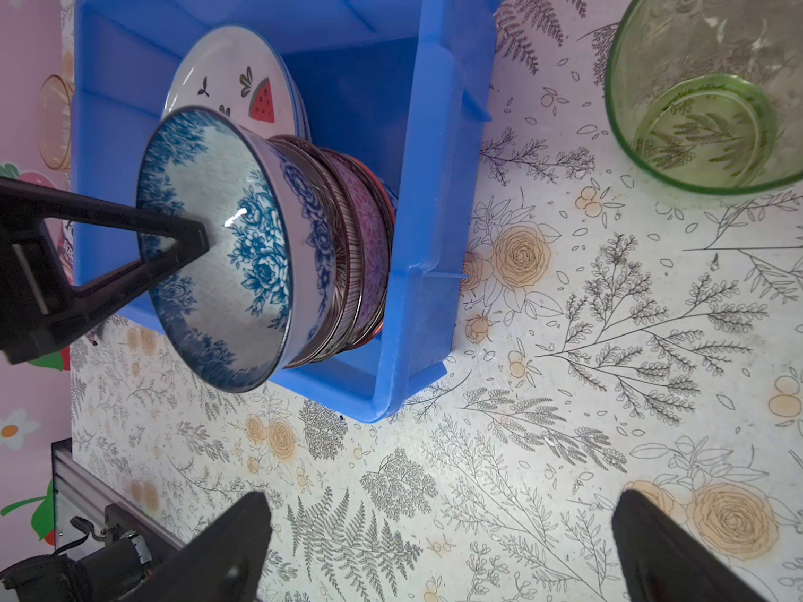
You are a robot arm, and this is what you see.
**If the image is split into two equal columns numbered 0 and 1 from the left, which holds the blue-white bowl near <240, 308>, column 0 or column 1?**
column 0

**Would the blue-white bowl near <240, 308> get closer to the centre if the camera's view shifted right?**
no

